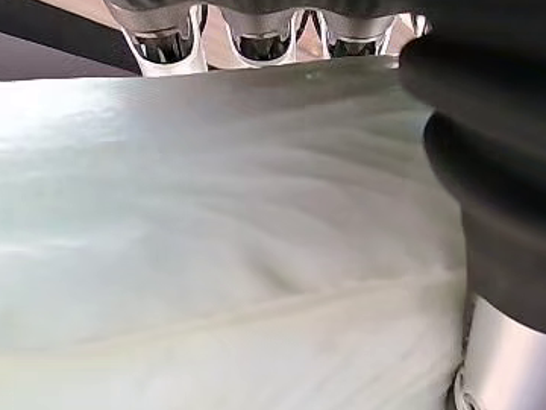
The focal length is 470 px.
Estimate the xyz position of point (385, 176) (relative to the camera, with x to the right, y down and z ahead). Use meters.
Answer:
(0.022, -0.005, 0.091)

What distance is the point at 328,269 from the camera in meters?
0.079

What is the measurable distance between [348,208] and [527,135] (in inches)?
1.51

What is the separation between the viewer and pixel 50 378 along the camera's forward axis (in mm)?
73

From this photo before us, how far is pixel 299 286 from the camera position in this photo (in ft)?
0.252

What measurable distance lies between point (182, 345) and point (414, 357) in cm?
4.2

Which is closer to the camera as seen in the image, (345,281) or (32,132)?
(345,281)

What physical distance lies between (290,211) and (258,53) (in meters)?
0.055

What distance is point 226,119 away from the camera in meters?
0.101

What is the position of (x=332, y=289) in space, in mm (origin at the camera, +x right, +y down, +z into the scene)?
(10, 14, 77)

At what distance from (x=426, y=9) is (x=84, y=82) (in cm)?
8.0

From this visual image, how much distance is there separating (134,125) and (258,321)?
4.9cm

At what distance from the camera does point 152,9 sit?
10.1 centimetres

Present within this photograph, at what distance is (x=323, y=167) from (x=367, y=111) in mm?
19

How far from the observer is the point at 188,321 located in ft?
0.245

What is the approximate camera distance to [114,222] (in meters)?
0.085

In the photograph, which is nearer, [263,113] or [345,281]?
[345,281]

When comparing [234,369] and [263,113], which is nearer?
[234,369]

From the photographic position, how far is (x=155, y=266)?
0.260 feet

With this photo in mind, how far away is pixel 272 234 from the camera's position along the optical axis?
0.083 meters

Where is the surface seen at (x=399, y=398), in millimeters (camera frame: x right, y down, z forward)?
(25, 38, 88)
